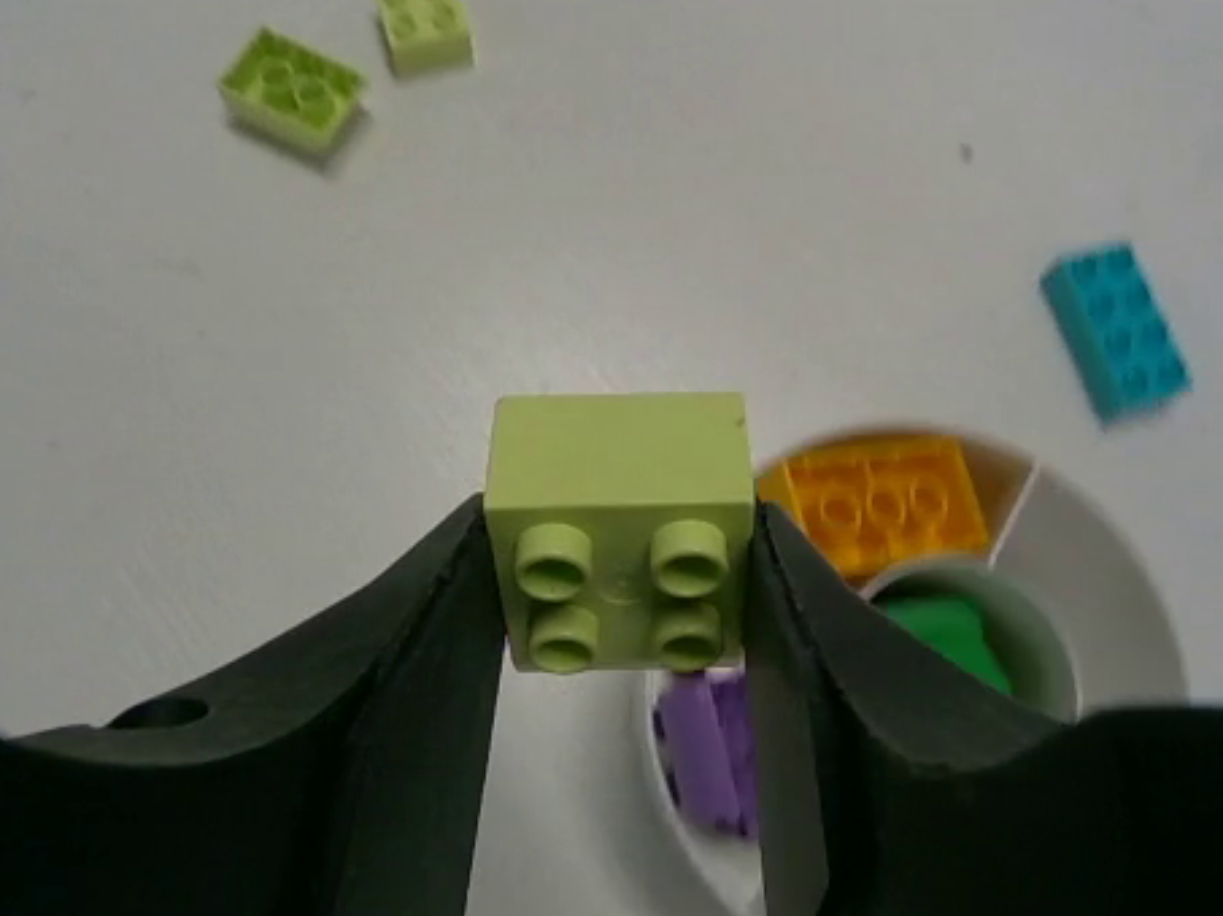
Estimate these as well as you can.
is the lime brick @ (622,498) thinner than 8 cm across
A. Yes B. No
A
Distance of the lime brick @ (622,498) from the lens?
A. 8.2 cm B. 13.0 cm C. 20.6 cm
B
